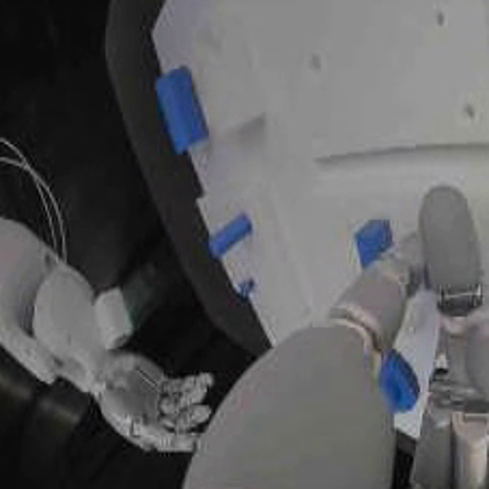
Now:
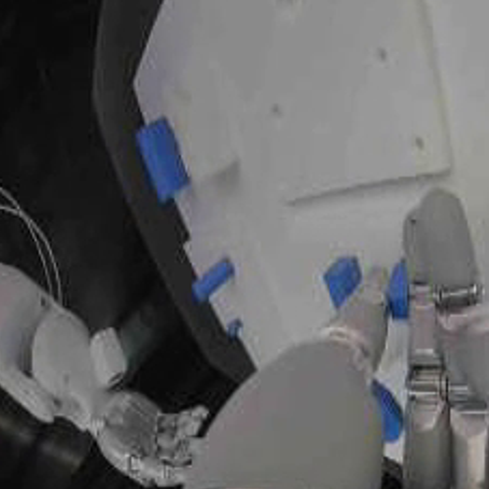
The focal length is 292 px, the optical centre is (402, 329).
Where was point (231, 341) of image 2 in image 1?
[242, 303]
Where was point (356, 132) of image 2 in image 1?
[403, 93]
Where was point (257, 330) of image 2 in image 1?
[271, 293]
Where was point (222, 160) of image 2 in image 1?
[248, 113]
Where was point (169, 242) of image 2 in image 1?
[180, 197]
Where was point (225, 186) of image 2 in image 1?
[248, 140]
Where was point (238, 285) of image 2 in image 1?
[255, 243]
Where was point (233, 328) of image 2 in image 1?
[245, 289]
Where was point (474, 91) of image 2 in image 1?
out of view
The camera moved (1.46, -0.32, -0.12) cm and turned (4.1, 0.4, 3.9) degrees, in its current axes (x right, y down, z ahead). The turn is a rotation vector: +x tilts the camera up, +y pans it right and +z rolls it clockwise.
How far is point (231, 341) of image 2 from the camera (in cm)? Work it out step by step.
Match in image 1: (242, 303)
Lens distortion: too large to triangulate
Estimated depth ≈ 41.6 cm
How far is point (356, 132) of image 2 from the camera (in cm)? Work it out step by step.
Match in image 1: (403, 93)
Lens distortion: too large to triangulate
Estimated depth ≈ 11.5 cm
